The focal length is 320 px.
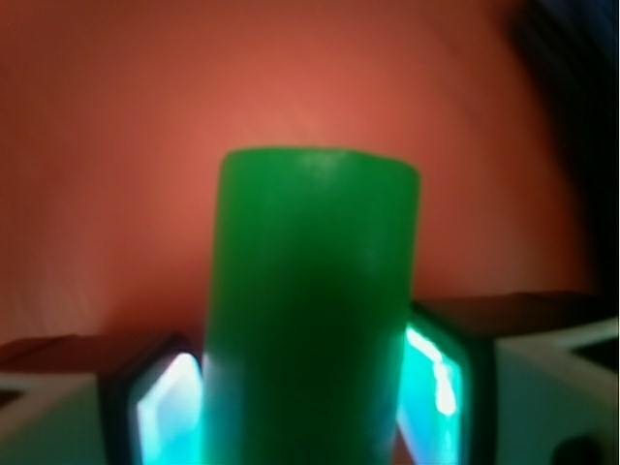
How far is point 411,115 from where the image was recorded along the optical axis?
9.5 centimetres

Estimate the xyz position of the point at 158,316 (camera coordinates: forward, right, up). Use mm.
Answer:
(96, -42, -24)

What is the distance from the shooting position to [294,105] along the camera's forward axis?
9.4 centimetres

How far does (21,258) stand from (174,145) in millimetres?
62

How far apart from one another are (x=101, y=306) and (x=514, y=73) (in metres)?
0.147

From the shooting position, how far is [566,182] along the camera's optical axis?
0.091 meters

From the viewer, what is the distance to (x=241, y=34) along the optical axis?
93 mm

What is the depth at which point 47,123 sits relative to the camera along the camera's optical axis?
0.309ft

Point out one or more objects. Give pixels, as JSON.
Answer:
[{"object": "cylinder", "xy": [310, 310]}]

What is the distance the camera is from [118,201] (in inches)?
3.77

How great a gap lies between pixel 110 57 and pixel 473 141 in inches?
4.50

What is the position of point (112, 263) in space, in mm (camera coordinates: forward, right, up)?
(97, -56, -8)

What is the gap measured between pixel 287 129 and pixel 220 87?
2.4 centimetres

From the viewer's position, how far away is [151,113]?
9.4 centimetres

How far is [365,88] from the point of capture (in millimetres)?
95
